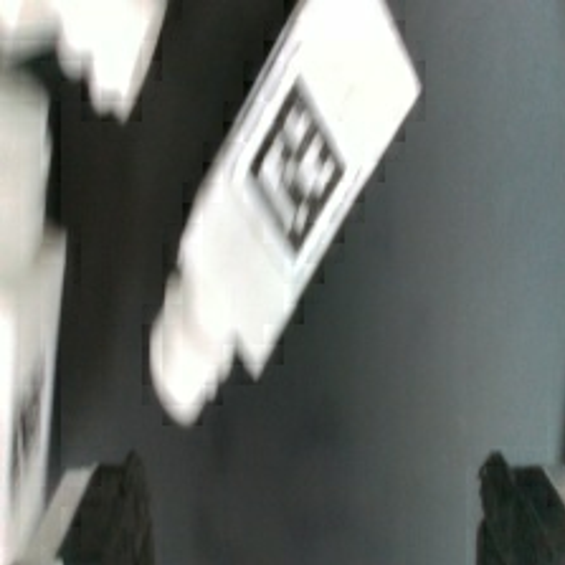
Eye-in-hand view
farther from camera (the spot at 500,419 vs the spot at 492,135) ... spot at 500,419
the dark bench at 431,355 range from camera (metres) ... 0.156
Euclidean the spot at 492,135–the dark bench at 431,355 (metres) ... 0.050
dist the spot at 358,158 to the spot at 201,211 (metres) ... 0.044
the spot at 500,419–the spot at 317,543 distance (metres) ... 0.081
